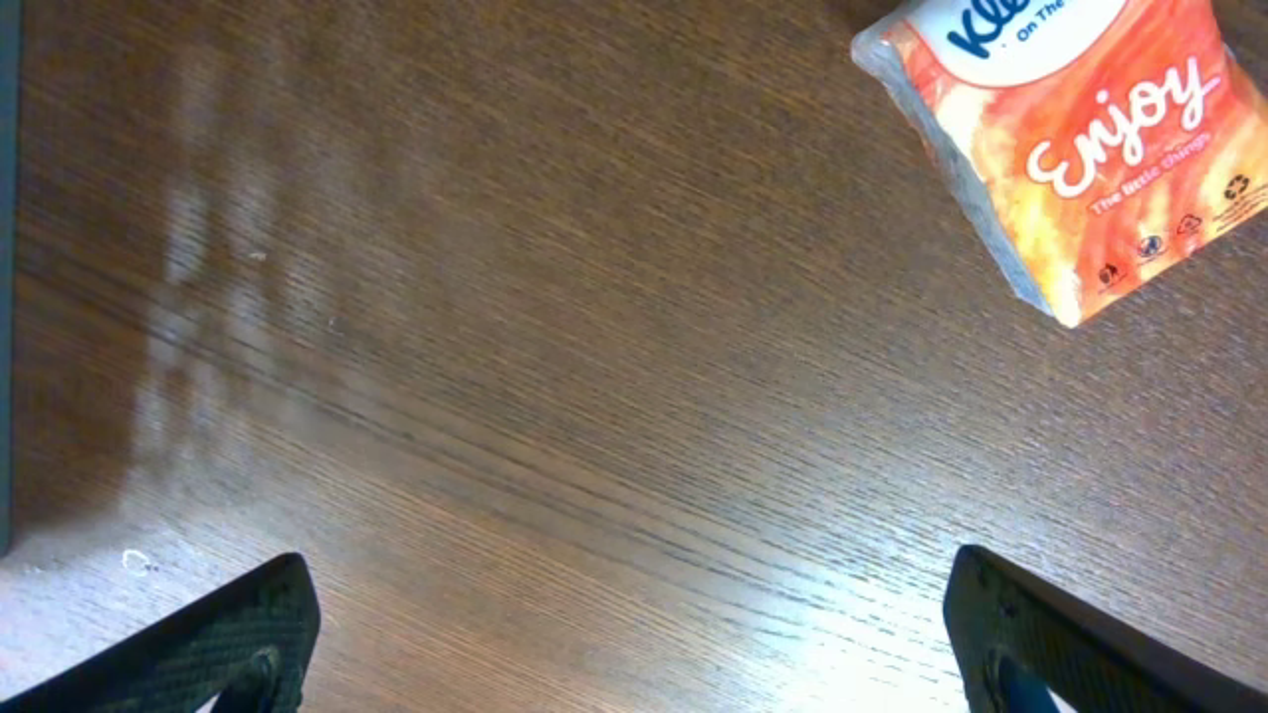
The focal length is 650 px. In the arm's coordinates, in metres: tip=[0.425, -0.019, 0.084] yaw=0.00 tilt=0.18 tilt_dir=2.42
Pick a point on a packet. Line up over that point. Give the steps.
Packet: at (1080, 101)
Where the gripper would land: (677, 371)
Gap right in the image ~ 0.074 m
Gap up in the image ~ 0.070 m
Image right, in the arm's axes = (cos(yaw), sin(yaw)) = (cos(0.00), sin(0.00)) = (1.000, 0.000)
Image up, in the arm's axes = (-sin(yaw), cos(yaw)) = (0.000, 1.000)
Move = gap right * image right + gap up * image up = 0.074 * (1.000, 0.000) + 0.070 * (0.000, 1.000) = (0.074, 0.070) m
Goal = tip + move = (0.425, -0.019) + (0.074, 0.070) = (0.499, 0.051) m
Length of the move = sqrt(0.074**2 + 0.070**2) = 0.102 m
Lined up before the move (within 0.02 m)? 0.102 >= 0.02, so no
